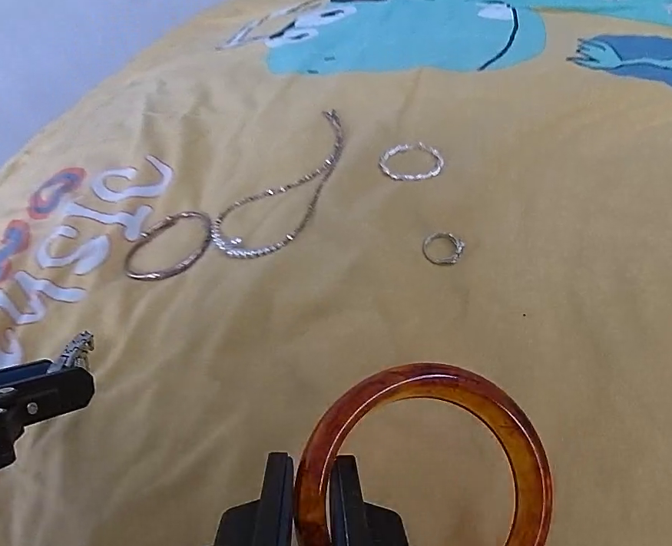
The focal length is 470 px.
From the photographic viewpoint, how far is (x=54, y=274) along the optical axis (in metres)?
0.33

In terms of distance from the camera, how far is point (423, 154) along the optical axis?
0.30 m

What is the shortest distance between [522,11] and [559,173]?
33.5 cm

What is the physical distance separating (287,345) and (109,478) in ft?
0.36

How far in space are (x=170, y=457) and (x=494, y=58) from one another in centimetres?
40.0

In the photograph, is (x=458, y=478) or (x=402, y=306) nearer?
(x=458, y=478)

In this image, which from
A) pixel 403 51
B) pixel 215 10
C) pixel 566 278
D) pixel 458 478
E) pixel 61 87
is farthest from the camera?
pixel 61 87

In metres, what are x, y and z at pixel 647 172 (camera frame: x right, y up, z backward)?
(0.185, 0.067, -0.236)

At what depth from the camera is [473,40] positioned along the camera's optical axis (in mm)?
423

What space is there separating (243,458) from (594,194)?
8.92 inches

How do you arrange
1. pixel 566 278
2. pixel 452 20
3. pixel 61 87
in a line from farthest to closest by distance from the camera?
pixel 61 87 → pixel 452 20 → pixel 566 278

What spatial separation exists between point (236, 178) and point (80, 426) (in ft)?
0.69

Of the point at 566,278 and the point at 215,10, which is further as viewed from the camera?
the point at 215,10

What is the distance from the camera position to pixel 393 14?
537 mm

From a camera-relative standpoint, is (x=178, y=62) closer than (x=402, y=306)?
No

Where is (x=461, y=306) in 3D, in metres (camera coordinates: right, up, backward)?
(0.057, -0.014, -0.210)

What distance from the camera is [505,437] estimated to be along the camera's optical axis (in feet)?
0.39

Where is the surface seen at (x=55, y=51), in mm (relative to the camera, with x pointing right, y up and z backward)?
(-1004, 873, -1399)

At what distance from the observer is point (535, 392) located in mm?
171

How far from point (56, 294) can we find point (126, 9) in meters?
1.88

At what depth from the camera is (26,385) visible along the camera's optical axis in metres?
0.16

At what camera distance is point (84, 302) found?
0.969 ft

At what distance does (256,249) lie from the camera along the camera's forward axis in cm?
28.3
